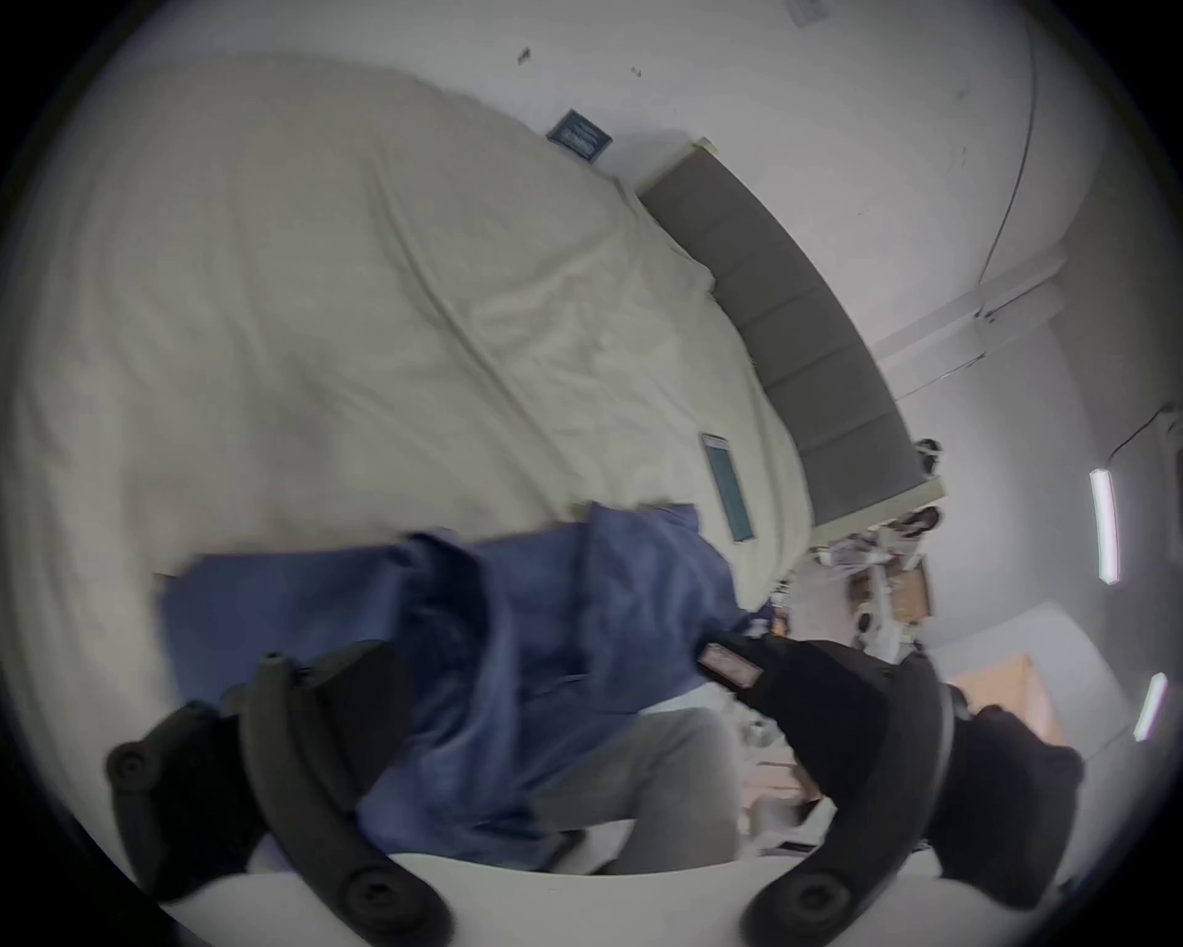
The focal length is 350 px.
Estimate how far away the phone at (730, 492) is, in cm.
52.0
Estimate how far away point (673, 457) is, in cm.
41.3
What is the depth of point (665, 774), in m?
0.287
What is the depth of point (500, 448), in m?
0.249
